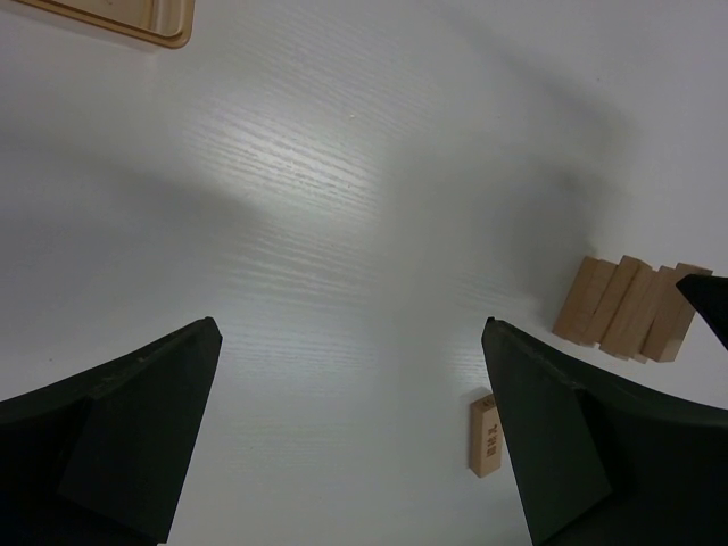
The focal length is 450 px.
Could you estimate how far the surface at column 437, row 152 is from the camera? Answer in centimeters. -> It's 27.6 centimeters away.
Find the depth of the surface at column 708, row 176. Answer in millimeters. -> The camera is 440 millimeters from the surface at column 708, row 176.
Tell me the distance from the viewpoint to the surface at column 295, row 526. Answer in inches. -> I'd estimate 12.5 inches.
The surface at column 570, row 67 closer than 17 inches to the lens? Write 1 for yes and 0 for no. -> 1
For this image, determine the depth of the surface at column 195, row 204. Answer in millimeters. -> I'd estimate 217 millimeters.
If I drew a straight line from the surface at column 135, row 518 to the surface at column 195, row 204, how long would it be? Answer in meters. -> approx 0.153 meters
